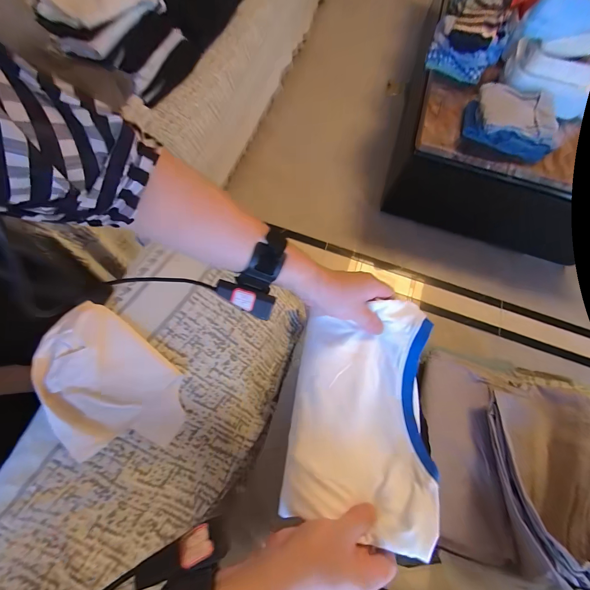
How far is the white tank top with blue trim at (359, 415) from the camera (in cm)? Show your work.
Opposite edges: (398, 299), (364, 542)
Actual span ≈ 29.3 cm
Span in pixels = √((398 - 364)² + (542 - 299)²) = 245 px
Focal length ≈ 280 px
Distance = focal length × actual span / span in pixels = 280 × 29.3 / 245 = 33.5 cm
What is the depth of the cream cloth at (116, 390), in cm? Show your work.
Opposite edges: (86, 302), (86, 460)
Actual span ≈ 27.7 cm
Span in pixels = 460 - 302 = 158 px
Distance = focal length × actual span / span in pixels = 280 × 27.7 / 158 = 49.1 cm
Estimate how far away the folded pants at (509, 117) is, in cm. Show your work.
Opposite edges: (464, 111), (558, 133)
Actual span ≈ 32.2 cm
Span in pixels = √((558 - 464)² + (133 - 111)²) = 97 px
Distance = focal length × actual span / span in pixels = 280 × 32.2 / 97 = 92.9 cm
